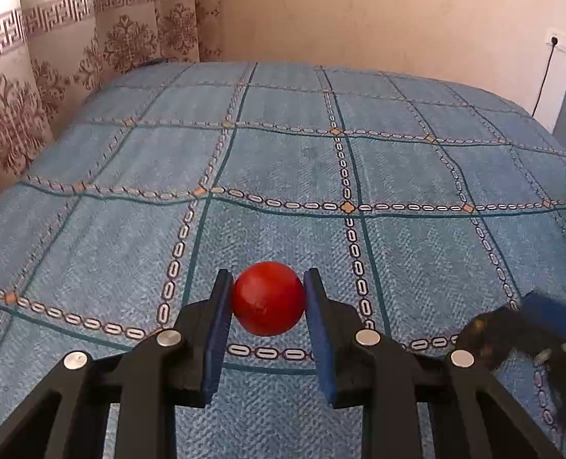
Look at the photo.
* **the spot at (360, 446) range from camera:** 14 cm
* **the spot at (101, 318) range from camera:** 17 cm
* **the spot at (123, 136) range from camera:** 32 cm
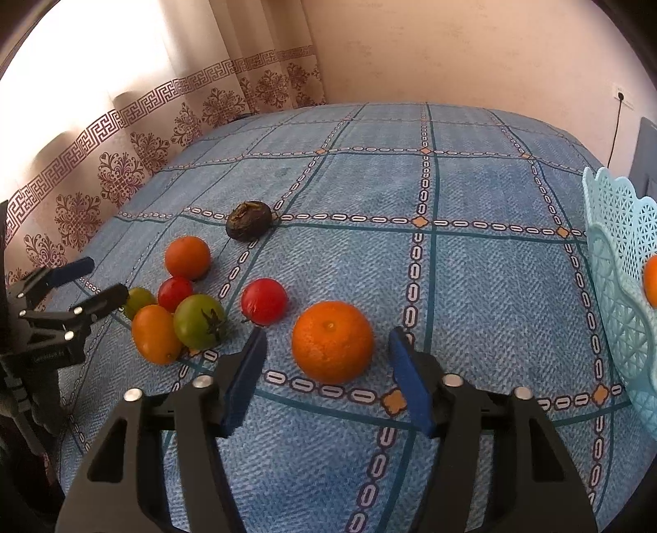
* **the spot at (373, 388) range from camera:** 11 cm
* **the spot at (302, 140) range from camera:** 33 cm
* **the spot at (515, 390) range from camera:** 6 cm
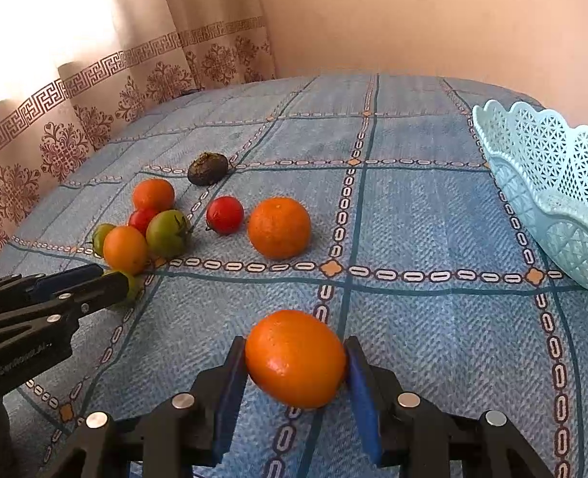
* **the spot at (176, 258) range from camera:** 20 cm
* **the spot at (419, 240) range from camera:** 18 cm
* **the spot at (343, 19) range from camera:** 93 cm
